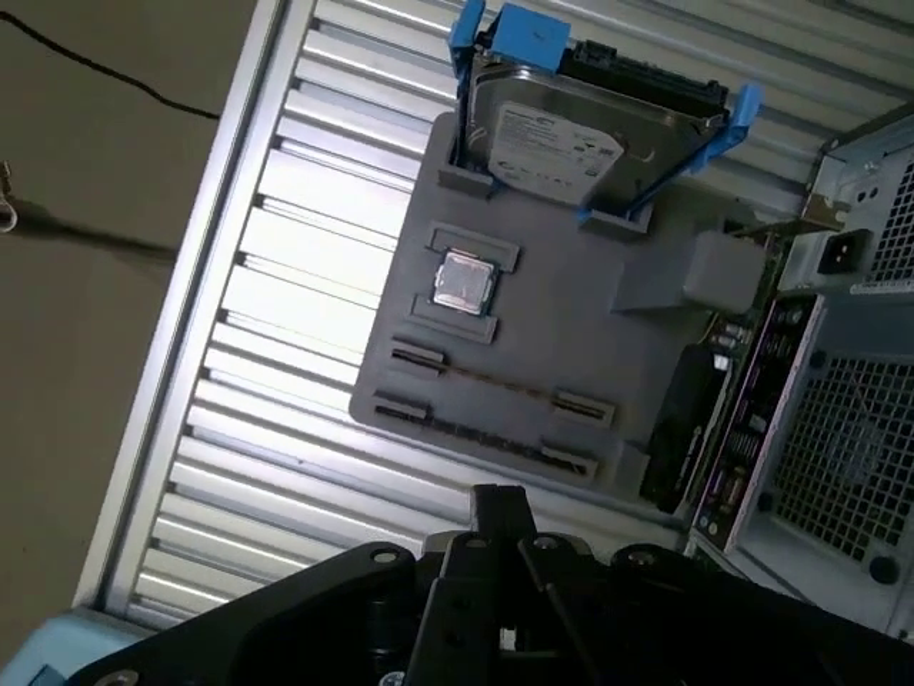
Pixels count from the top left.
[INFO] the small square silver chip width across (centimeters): 3.6
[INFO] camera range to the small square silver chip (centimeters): 34.8
